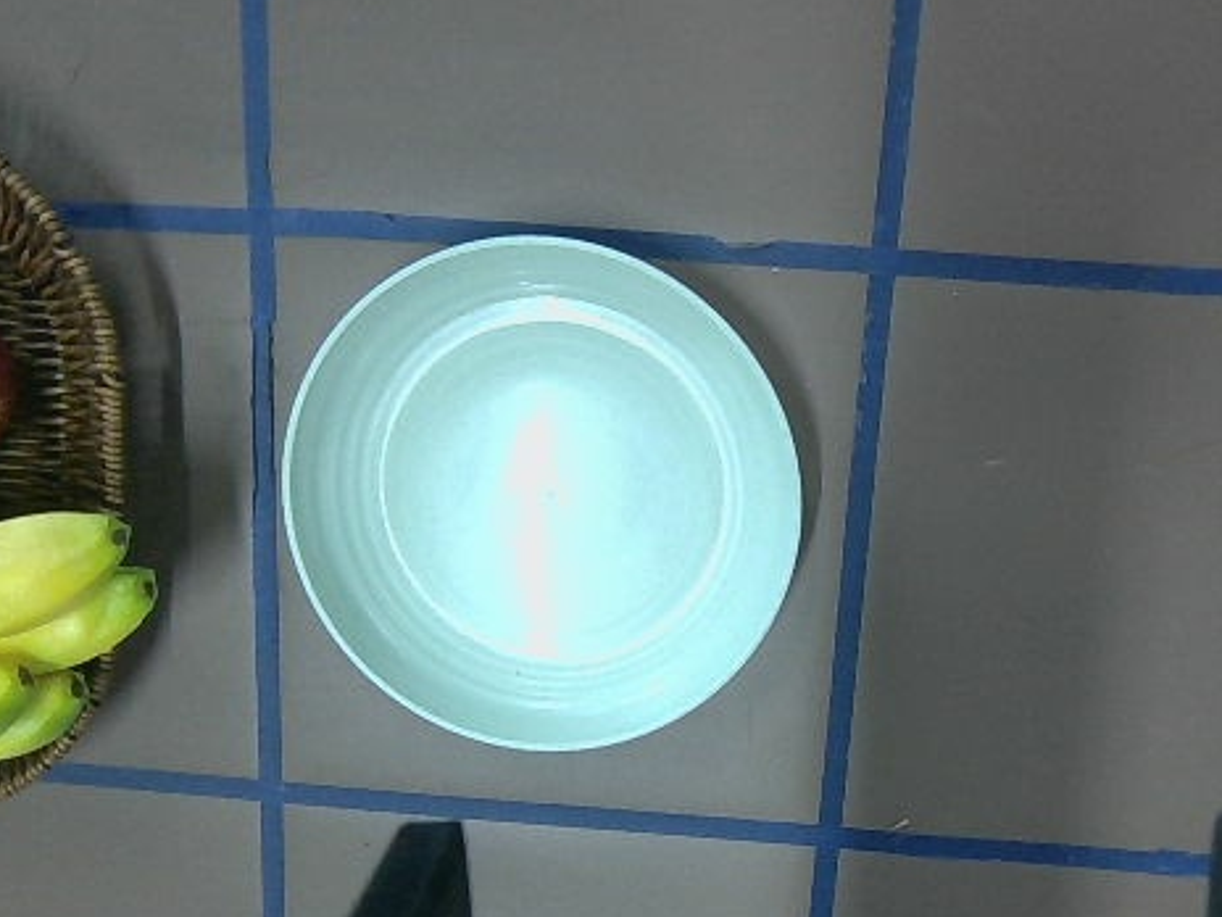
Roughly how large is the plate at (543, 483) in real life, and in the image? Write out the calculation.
Physical span ≈ 19.8 cm
Edges: (283, 494), (799, 494)
Span in pixels = 799 - 283 = 516 px
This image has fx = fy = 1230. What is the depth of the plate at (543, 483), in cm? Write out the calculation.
Distance = focal length × physical span / span in pixels = 1230 × 19.8 / 516 = 47.2 cm
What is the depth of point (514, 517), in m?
0.488
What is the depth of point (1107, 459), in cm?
47.8
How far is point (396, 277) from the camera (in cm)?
44.9
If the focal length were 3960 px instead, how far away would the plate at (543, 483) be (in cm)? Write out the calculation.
Distance = focal length × physical span / span in pixels = 3960 × 19.8 / 516 = 152.0 cm
